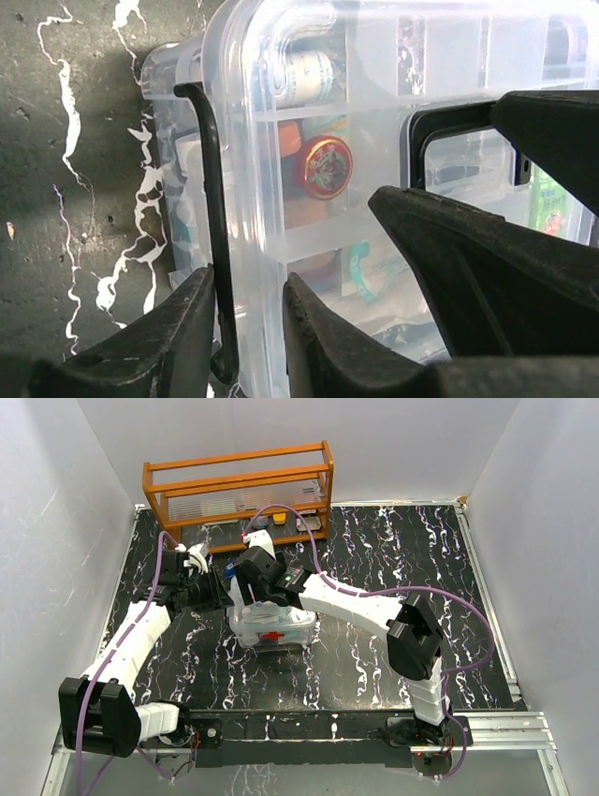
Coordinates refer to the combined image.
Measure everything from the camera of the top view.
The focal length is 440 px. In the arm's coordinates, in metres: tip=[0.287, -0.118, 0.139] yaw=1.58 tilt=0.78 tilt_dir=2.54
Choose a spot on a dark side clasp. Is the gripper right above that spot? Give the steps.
Dark side clasp: at (217, 233)
Where the gripper would land: (246, 279)
Gap right in the picture ≈ -0.010 m
Gap up in the picture ≈ 0.018 m
Picture right, in the arm's axes = (cos(yaw), sin(yaw)) = (cos(1.58), sin(1.58)) = (-0.009, 1.000)
Picture up, in the arm's axes = (-sin(yaw), cos(yaw)) = (-1.000, -0.009)
Move = gap right × picture right + gap up × picture up = -0.010 × (-0.009, 1.000) + 0.018 × (-1.000, -0.009) = (-0.018, -0.010) m
Target = tip + move = (0.287, -0.118) + (-0.018, -0.010) = (0.269, -0.128) m
Distance to move = √((-0.018)² + (-0.010)²) = 0.021 m
Lined up (within 0.02 m)? 0.021 ≥ 0.02, so no
